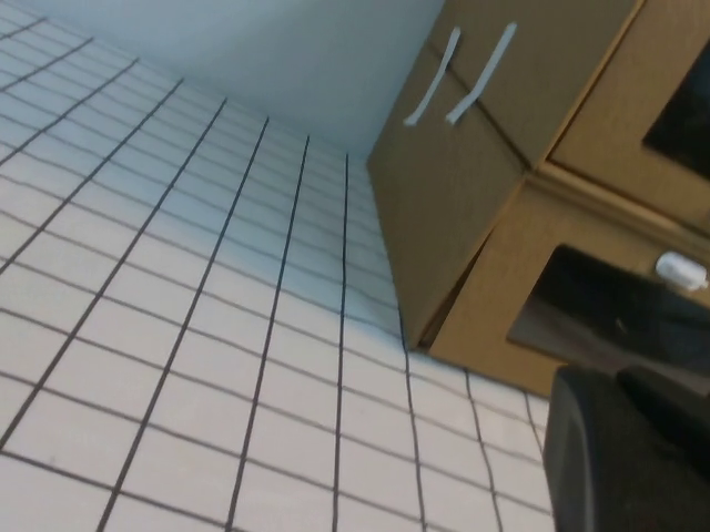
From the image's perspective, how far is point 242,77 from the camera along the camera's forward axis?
716mm

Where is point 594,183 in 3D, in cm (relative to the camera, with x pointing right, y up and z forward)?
(14.5, 5.4, 39.8)

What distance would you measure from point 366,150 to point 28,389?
530 mm

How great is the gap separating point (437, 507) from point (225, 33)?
53.3 cm

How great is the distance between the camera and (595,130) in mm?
382

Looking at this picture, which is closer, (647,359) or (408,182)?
(647,359)

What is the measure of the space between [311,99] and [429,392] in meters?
0.41

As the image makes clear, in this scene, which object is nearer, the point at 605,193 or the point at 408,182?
the point at 605,193

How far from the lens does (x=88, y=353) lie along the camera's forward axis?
32.5cm

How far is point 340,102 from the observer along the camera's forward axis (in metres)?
0.73

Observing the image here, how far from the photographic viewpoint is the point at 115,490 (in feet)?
0.88

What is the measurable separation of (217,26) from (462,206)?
37.2 cm

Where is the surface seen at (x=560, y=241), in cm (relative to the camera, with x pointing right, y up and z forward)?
(13.2, 2.1, 42.1)

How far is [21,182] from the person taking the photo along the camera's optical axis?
0.42 metres

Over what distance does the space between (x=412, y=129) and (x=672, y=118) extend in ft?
0.95

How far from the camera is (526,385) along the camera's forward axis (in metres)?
0.48

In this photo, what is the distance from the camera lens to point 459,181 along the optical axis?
18.97 inches

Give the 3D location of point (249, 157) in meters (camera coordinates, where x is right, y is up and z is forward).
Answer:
(-0.091, 0.108, 0.619)

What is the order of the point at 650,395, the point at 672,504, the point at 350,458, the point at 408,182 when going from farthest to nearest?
the point at 408,182, the point at 350,458, the point at 650,395, the point at 672,504

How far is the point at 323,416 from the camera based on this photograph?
0.36 meters

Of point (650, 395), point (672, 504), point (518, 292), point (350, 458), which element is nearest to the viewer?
point (672, 504)

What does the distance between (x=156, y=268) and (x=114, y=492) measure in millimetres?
167

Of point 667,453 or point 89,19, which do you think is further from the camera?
point 89,19
